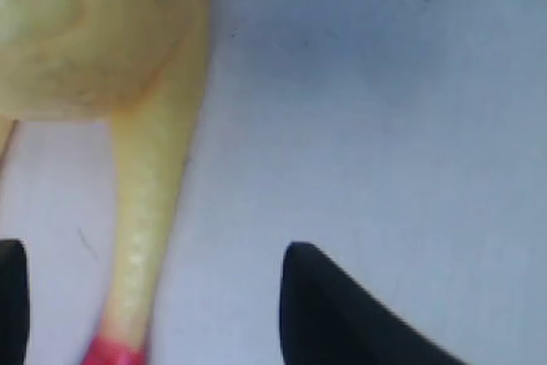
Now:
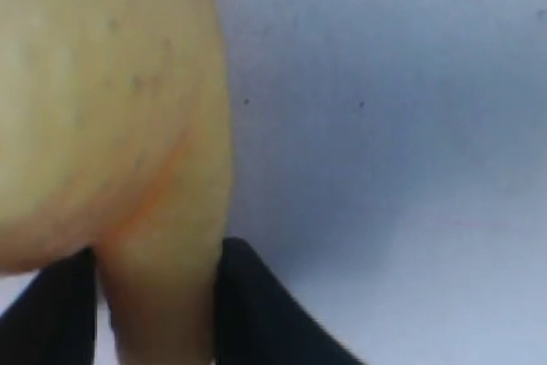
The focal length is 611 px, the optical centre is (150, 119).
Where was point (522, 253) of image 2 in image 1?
[388, 160]
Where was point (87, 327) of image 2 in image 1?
on the gripper
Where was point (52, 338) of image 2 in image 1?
on the gripper
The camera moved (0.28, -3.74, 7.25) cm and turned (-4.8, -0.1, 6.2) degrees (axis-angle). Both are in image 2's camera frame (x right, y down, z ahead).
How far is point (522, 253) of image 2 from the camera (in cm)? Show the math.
Match in image 1: (388, 160)
Lens distortion: small
Without the rotation = (388, 160) rotated by (4.8, 0.1, -6.2) degrees = (389, 83)
Shift in y = 83 - 253 = -170 px
Pixels from centre = 83 - 119 = -36 px
Depth = (focal length * move down - pixels from centre * move ahead) / shift = (611 * (-3.74) - (-36) * 7.25) / (-170) = (-2285.14 - (-261)) / (-170) = -2024.14 / (-170) = 11.9 cm
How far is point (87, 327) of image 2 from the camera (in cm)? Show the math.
Match in image 1: it moves with the camera, so can't triangulate
Depth by eye ≈ 10.5 cm
